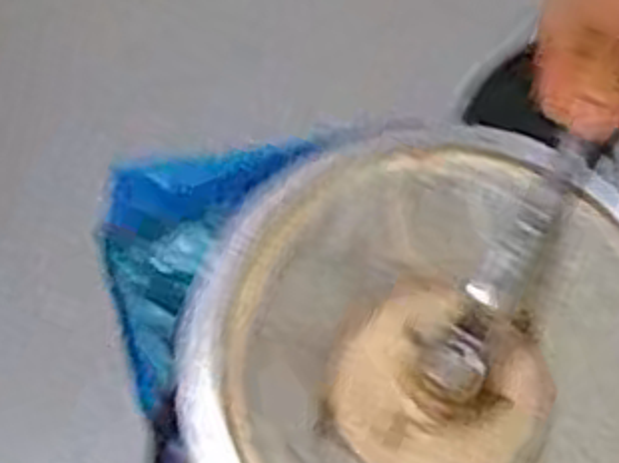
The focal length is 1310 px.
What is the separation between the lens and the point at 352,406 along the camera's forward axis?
583 millimetres

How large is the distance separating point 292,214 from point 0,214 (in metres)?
0.62

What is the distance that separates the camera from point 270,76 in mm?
1202

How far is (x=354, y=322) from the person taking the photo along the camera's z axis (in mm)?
592

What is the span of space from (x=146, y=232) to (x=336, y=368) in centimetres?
39.3

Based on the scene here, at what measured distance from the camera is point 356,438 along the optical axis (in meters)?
0.58

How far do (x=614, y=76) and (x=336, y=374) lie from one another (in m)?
0.18

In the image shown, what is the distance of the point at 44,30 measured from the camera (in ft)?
3.73

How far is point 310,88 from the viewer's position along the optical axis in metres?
1.20

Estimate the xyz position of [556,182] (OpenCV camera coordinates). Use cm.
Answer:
(10.2, -2.0, 54.1)

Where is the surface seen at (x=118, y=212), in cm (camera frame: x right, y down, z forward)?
(-13.9, -1.4, 95.3)

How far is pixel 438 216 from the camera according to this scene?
59.9cm

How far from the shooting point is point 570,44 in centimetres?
52.4

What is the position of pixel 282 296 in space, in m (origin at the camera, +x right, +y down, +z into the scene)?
(-0.011, 0.027, 0.555)

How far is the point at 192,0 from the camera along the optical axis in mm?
1173

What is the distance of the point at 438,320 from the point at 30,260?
603mm
